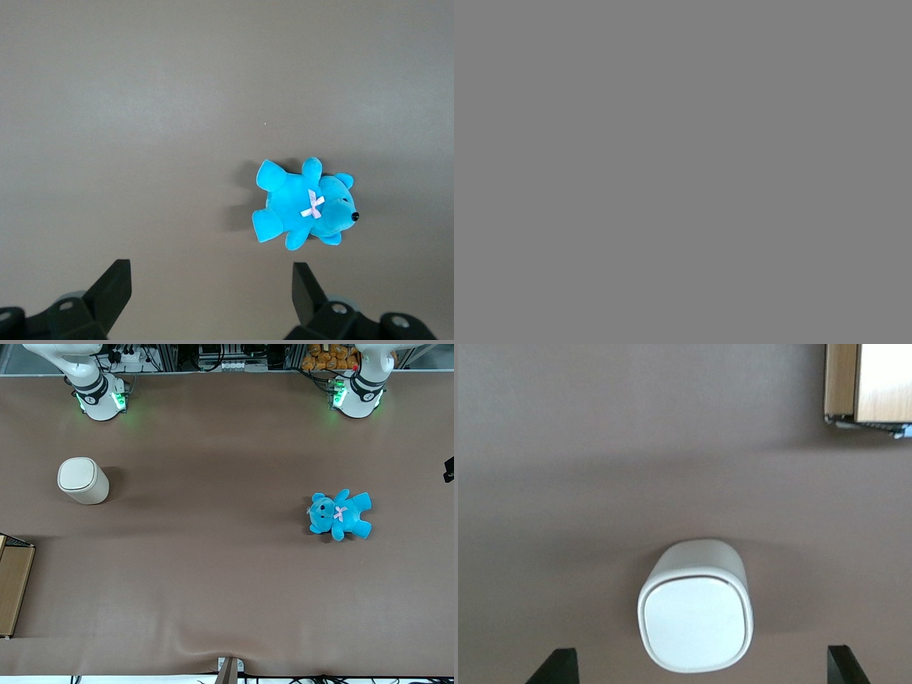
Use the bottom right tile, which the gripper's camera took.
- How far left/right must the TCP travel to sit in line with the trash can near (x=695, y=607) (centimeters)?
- left by 3.6 cm
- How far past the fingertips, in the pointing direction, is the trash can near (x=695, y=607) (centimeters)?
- 32.1 cm
